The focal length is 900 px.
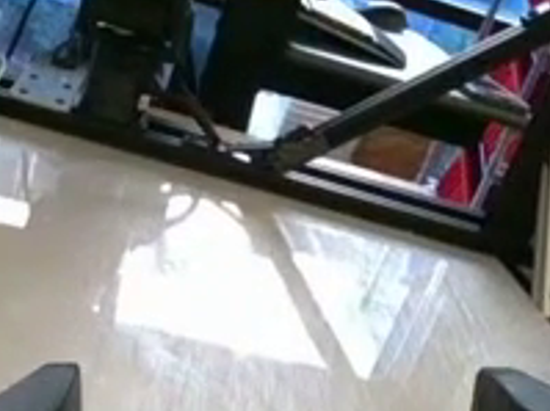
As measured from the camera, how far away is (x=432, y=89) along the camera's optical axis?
756mm

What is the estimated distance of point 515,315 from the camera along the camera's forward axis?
0.688 m

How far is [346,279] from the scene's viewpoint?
63.8cm

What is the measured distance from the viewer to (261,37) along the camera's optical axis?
1083 mm

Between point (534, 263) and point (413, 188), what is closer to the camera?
point (534, 263)

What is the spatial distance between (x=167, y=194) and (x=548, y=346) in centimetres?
29.5

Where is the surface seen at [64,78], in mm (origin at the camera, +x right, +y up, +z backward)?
(-193, 116, -808)

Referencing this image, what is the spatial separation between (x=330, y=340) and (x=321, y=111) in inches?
25.24

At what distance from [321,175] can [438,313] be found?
19.8cm

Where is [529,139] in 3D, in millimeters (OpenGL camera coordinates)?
(209, 54, -779)

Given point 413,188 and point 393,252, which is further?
point 413,188

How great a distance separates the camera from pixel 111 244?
559mm

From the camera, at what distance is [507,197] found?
795 millimetres

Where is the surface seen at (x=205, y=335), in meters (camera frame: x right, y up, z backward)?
(-0.039, -0.072, -0.492)

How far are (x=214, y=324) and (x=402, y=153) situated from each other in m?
0.658

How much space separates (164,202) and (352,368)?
0.696ft

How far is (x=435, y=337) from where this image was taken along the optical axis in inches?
23.54

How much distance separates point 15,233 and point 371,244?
1.004 ft

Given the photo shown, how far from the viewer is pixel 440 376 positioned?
0.548 meters

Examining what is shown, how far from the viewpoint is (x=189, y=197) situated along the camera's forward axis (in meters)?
0.688
